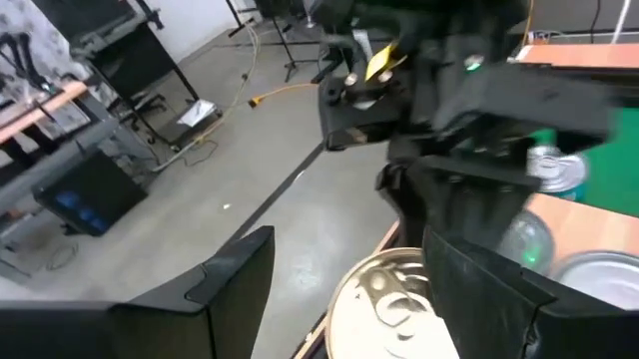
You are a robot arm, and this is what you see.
[INFO] tool tip to the round can at (600, 272): 9 inches
[INFO] the silver-lidded can at (560, 169) left-right relation to gripper: Right
[INFO] approach-axis distance from the gripper tips to the silver-lidded can at (560, 169): 11 inches
